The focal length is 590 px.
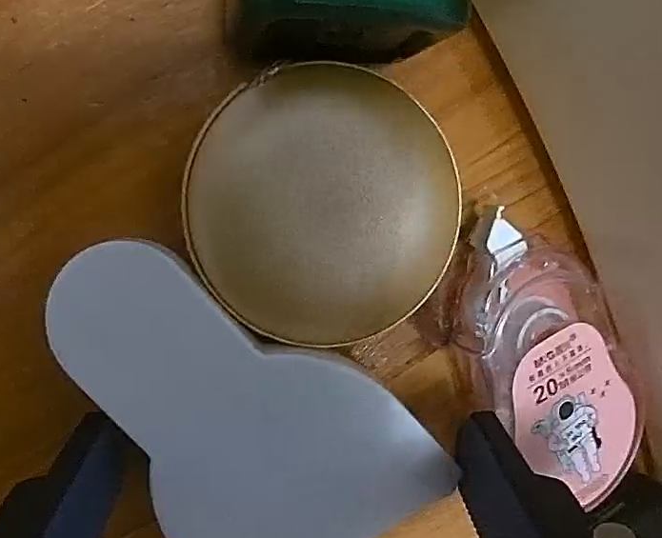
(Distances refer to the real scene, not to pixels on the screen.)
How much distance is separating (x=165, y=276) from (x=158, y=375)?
1.7 cm

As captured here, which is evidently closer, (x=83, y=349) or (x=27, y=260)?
(x=83, y=349)

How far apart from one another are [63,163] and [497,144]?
9.8 centimetres

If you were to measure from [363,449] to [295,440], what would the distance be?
1.3 cm

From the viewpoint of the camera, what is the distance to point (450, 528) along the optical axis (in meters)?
0.133

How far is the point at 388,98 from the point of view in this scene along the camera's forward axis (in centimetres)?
10.6

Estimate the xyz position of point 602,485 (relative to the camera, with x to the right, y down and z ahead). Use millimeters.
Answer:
(66, 51, 123)

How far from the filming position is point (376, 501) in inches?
4.19

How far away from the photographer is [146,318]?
95 millimetres

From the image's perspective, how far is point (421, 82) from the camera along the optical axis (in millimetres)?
126

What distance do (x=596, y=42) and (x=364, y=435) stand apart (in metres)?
0.086

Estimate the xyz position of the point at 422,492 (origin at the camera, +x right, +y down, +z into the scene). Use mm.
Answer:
(18, 43, 107)

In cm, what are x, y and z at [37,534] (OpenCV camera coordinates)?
(-4.2, 3.9, 7.0)

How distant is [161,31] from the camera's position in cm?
11.9

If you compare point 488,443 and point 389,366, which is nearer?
point 488,443

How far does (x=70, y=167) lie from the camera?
11.7cm

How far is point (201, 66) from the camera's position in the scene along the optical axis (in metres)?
0.121

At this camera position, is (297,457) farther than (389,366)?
No

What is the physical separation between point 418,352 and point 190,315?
55 millimetres

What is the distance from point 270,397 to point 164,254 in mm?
31

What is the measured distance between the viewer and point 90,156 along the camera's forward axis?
11.8cm
